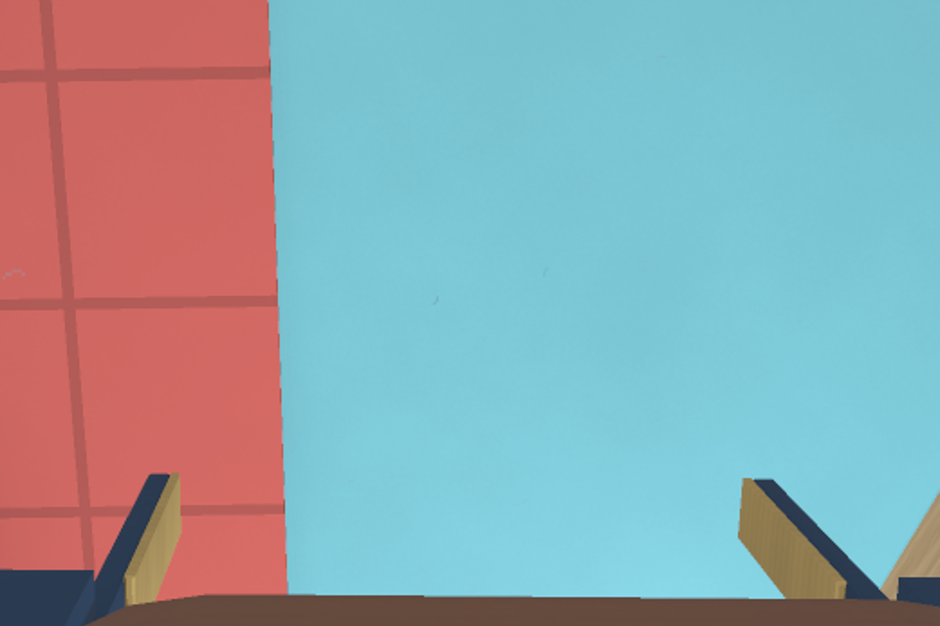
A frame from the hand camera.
[INFO] pixel x=83, y=230 horizontal side vs hand: Left
[INFO] distance from fingertips to pixel x=163, y=24: 13.1 cm
